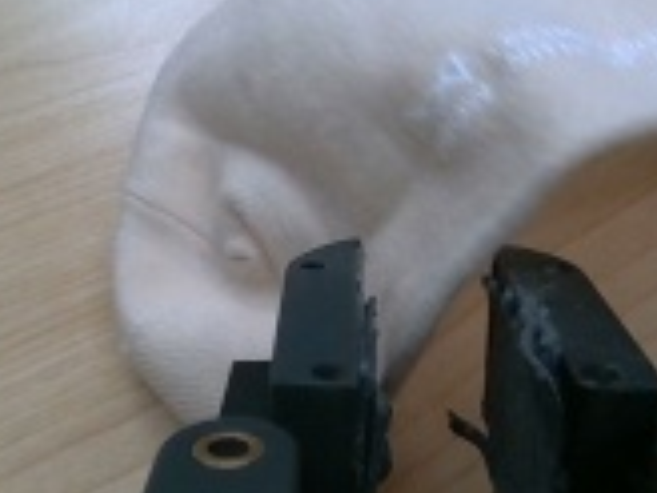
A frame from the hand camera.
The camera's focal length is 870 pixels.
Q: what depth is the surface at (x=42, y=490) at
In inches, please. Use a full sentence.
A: From the lens, the surface at (x=42, y=490) is about 5.1in away.
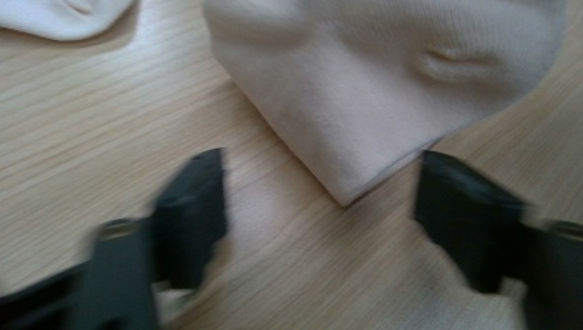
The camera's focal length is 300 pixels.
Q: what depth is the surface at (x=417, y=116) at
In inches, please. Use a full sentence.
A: From the lens, the surface at (x=417, y=116) is about 3.8in away.
